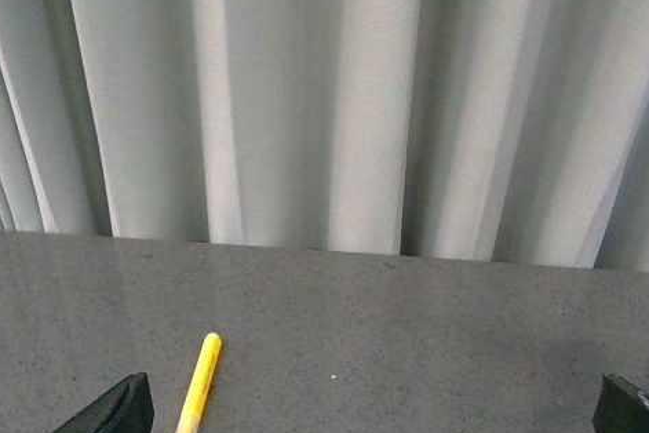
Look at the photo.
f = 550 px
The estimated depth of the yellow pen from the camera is 43.7cm.
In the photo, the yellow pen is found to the left of the gripper.
